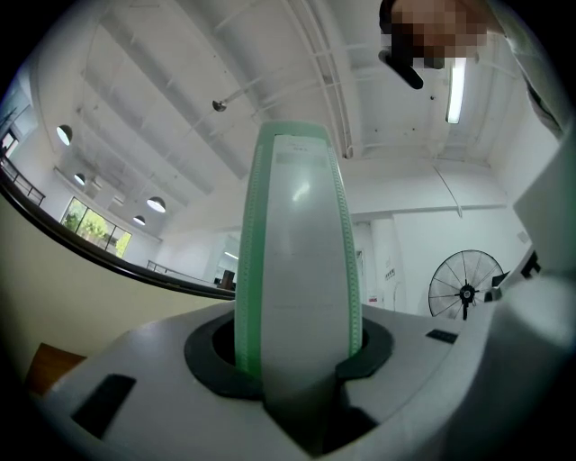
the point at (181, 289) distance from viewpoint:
0.38 metres.
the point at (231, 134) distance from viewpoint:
2.34 metres.
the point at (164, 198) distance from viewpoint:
3.84 metres.
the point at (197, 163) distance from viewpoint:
2.92 metres.
